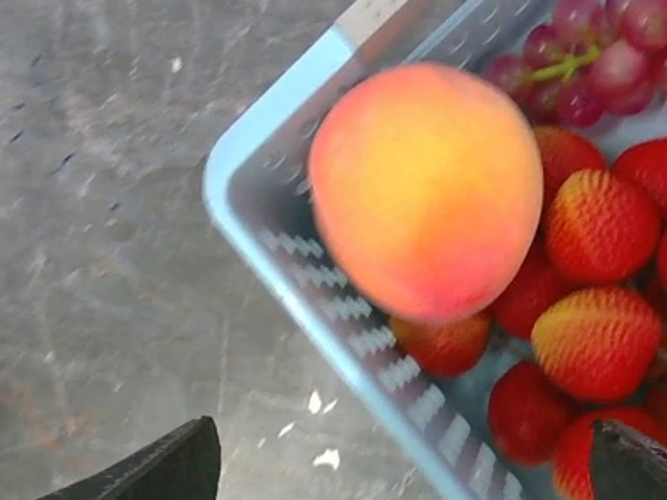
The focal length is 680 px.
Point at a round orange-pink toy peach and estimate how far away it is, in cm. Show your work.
Location: (424, 188)
Edge pixels: (331, 112), (520, 263)
Apparent size = sqrt((520 - 331)**2 + (263 - 112)**2) = 242 px
Real size ~ 7.3 cm
Distance from the camera = focal length * real size / apparent size = 680 * 7.3 / 242 = 20.5 cm
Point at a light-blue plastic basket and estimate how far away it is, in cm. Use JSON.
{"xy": [261, 221], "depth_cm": 21.9}
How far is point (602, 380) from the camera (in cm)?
20.7
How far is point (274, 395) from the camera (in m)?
0.29
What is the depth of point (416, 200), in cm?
19.1
